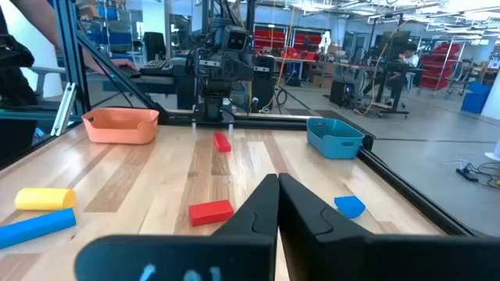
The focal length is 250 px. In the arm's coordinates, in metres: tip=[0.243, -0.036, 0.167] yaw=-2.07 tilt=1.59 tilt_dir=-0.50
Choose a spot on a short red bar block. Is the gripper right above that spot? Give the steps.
Short red bar block: pixel (214, 211)
Spot straight below the gripper: below the picture
Error right in the picture ≈ -0.053 m
Error up in the picture ≈ 0.212 m
Picture right, in the arm's axes = (cos(yaw), sin(yaw)) = (cos(-2.07), sin(-2.07)) = (-0.479, -0.878)
Picture up, in the arm's axes = (-sin(yaw), cos(yaw)) = (0.878, -0.479)
Move = error right × picture right + error up × picture up = -0.053 × (-0.479, -0.878) + 0.212 × (0.878, -0.479) = (0.212, -0.055) m
New position = tip + move = (0.243, -0.036) + (0.212, -0.055) = (0.455, -0.091) m
Distance to move = √(0.212² + (-0.055)²) = 0.219 m
Lined up (within 0.02 m)? 0.219 ≥ 0.02, so no
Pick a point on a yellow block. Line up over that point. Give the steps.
Yellow block: pixel (42, 199)
Spot straight below the gripper: below the picture
Error right in the picture ≈ -0.284 m
Error up in the picture ≈ 0.196 m
Picture right, in the arm's axes = (cos(yaw), sin(yaw)) = (cos(-2.07), sin(-2.07)) = (-0.479, -0.878)
Picture up, in the arm's axes = (-sin(yaw), cos(yaw)) = (0.878, -0.479)
Move = error right × picture right + error up × picture up = -0.284 × (-0.479, -0.878) + 0.196 × (0.878, -0.479) = (0.308, 0.155) m
New position = tip + move = (0.243, -0.036) + (0.308, 0.155) = (0.551, 0.119) m
Distance to move = √(0.308² + 0.155²) = 0.345 m
Already lined up (within 0.02 m)? 0.345 ≥ 0.02, so no
